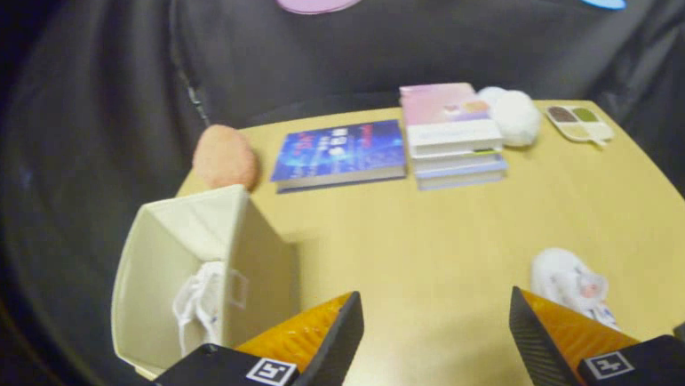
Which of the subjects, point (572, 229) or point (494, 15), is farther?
point (494, 15)

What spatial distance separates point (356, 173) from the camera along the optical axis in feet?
1.778

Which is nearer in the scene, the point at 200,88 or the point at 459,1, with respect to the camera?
the point at 459,1

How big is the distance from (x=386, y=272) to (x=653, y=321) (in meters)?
0.429

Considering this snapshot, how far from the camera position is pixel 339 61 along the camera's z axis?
0.755m

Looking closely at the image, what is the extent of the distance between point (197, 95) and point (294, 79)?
365 mm

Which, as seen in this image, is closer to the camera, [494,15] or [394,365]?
[394,365]

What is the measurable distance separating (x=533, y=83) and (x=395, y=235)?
2.270 feet

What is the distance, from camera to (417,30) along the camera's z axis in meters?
0.648

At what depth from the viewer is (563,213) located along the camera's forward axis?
0.393 m

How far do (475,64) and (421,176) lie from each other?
0.481 meters

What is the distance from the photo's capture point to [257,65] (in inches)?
30.79

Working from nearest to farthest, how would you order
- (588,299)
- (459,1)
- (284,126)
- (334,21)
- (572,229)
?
(588,299) → (572,229) → (459,1) → (334,21) → (284,126)

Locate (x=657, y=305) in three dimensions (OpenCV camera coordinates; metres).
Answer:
(0.438, 0.209, 0.202)

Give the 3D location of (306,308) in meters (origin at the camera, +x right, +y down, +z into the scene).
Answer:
(-0.063, 0.189, 0.399)

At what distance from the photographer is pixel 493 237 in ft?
1.327

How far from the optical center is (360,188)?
0.558 meters

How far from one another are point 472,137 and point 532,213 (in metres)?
0.186

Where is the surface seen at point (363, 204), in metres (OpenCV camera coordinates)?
(0.038, 0.023, 0.526)

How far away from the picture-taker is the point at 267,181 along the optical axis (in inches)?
24.96

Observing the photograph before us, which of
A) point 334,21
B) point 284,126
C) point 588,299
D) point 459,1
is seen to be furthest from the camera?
point 284,126

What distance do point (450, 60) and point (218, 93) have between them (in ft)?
2.410

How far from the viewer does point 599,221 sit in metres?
0.354
